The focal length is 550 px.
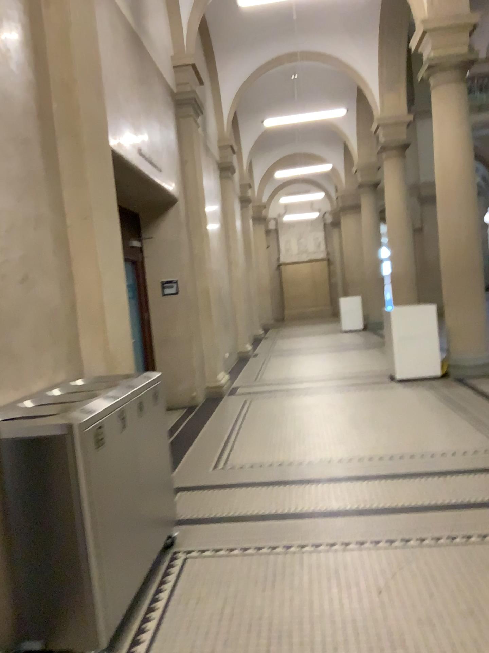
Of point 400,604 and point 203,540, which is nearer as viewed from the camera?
point 400,604

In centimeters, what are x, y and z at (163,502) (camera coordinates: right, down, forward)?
(-45, 98, 301)

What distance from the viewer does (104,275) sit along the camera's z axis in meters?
3.54

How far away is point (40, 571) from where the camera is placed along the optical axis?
6.88ft

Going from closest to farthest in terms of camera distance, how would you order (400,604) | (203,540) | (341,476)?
(400,604), (203,540), (341,476)

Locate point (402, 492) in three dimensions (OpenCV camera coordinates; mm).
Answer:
(1049, 1120, 3656)

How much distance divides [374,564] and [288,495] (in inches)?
42.9

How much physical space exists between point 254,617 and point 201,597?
12.5 inches

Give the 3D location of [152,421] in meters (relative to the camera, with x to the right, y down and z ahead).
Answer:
(-0.50, 0.51, 2.93)

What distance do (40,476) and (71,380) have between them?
49.7 inches

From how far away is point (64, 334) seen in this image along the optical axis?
3268 millimetres

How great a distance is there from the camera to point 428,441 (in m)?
4.57

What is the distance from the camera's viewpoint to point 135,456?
2.65 meters

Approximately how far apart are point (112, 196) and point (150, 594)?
2475 mm

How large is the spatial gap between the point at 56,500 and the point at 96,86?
287 centimetres

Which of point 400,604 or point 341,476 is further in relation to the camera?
point 341,476

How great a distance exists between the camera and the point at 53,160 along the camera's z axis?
134 inches

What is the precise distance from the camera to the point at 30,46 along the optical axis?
3.16 metres

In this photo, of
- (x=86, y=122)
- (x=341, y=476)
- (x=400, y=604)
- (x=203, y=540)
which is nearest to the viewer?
(x=400, y=604)

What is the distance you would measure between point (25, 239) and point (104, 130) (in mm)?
1294

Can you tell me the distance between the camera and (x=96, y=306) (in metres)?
3.51

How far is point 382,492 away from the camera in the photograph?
3701 mm
